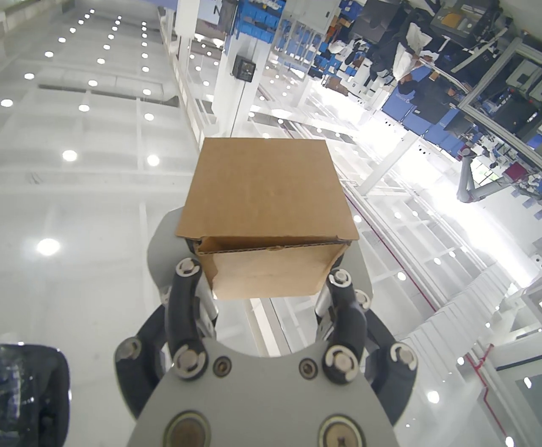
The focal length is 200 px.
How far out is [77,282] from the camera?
4.954m

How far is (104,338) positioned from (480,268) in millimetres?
14525

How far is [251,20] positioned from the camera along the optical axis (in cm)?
545.4

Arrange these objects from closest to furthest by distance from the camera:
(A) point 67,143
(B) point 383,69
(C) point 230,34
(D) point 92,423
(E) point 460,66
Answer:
(E) point 460,66 < (B) point 383,69 < (D) point 92,423 < (C) point 230,34 < (A) point 67,143

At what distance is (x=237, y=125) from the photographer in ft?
26.302

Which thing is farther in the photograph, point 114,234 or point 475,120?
point 114,234

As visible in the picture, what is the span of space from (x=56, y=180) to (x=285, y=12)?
839.5 centimetres

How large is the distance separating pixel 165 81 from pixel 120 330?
10.762 m

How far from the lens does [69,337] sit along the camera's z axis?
4.301 m

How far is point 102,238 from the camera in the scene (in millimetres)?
5806

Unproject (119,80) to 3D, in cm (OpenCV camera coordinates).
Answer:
(-651.3, -656.4, 856.1)

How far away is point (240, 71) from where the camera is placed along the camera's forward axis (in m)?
6.487

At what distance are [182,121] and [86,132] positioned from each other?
3.980 metres

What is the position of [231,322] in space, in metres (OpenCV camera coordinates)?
(-0.973, 2.857, 5.956)

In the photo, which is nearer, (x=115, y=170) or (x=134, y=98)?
(x=115, y=170)

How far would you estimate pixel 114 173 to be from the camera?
23.314ft

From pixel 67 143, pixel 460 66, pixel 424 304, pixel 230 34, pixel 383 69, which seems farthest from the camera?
pixel 424 304

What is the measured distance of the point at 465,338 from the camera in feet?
21.942

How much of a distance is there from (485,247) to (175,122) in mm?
15858

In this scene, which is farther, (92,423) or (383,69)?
(92,423)

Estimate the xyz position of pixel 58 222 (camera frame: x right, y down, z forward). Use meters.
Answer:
(-6.000, -0.118, 5.535)

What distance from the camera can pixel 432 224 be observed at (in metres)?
10.567

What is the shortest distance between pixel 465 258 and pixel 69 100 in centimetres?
1949.4
